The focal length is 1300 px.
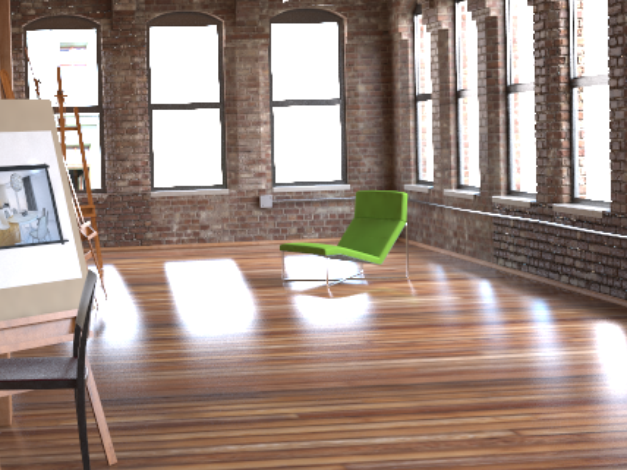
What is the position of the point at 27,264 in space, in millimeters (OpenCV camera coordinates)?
(-1190, 124, 5316)

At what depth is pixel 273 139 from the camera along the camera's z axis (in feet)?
52.1

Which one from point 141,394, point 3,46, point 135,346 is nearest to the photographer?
point 141,394

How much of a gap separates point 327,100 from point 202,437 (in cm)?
1036

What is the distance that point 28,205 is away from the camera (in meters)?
5.39

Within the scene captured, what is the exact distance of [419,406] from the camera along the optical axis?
659 cm

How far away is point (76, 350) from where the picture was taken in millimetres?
4011

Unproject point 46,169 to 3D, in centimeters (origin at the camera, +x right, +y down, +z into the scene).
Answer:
(-115, -28, 551)

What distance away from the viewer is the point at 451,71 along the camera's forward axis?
553 inches

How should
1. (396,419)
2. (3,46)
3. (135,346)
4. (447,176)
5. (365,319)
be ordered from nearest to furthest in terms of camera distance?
(396,419) < (135,346) < (365,319) < (3,46) < (447,176)

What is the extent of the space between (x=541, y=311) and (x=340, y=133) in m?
6.64

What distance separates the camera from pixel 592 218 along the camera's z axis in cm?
1051

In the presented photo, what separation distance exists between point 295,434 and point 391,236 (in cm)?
593

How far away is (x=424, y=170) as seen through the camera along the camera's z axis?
15.4 meters

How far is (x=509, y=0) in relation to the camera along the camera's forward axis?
12526mm

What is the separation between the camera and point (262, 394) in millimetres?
6900

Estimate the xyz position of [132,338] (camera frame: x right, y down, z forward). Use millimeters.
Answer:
(-1230, 710, 8784)

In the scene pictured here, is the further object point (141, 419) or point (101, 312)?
point (101, 312)

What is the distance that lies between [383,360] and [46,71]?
28.5 feet

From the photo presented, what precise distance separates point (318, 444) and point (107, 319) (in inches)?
165

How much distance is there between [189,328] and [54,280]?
150 inches

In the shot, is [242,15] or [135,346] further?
[242,15]
